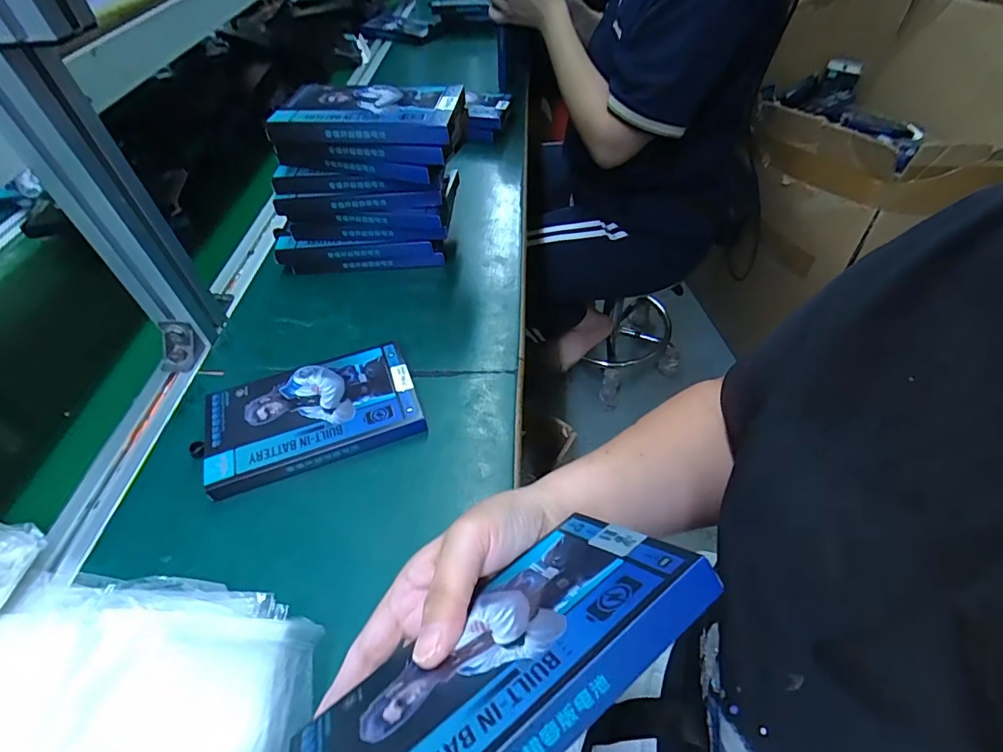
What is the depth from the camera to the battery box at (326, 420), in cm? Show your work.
Edge pixels: (202, 451), (412, 380)
Physical size across the line of sight ≈ 18.3 cm
Size in pixels = √((412 - 202)² + (451 - 380)²) = 222 px
Focal length ≈ 490 px
Distance = focal length × physical size / size in pixels = 490 × 18.3 / 222 = 40.4 cm
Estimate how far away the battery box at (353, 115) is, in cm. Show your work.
Edge pixels: (270, 115), (459, 115)
Physical size across the line of sight ≈ 17.8 cm
Size in pixels = 459 - 270 = 189 px
Distance = focal length × physical size / size in pixels = 490 × 17.8 / 189 = 46.1 cm
